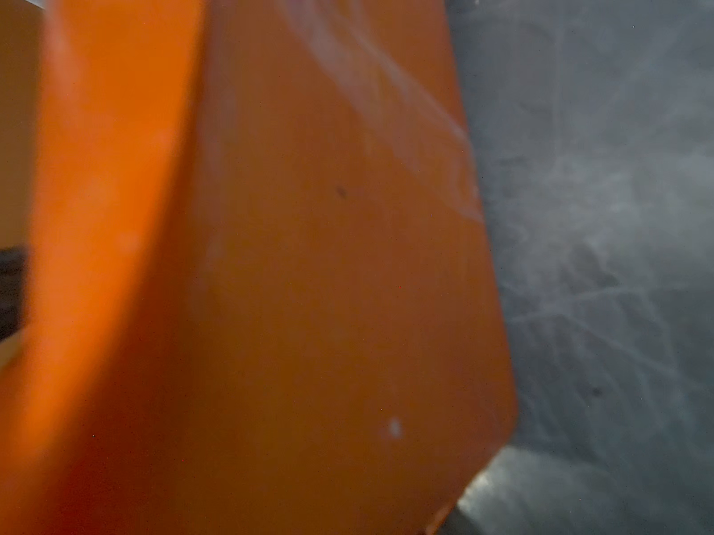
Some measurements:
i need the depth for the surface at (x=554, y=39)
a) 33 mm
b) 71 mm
b) 71 mm
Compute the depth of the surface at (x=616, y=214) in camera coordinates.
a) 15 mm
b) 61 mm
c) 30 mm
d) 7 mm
b) 61 mm
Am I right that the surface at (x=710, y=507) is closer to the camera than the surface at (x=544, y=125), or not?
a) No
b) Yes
b) Yes
